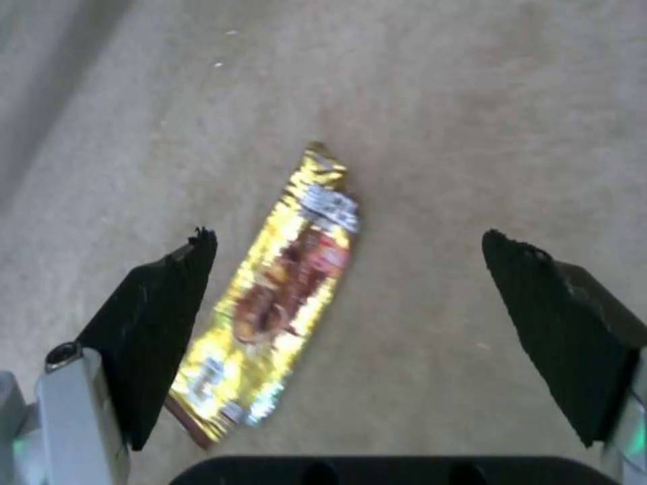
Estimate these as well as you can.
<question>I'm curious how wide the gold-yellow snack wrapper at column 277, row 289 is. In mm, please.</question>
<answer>approximately 76 millimetres</answer>
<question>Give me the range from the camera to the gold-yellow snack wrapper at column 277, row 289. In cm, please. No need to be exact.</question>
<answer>approximately 26 centimetres</answer>
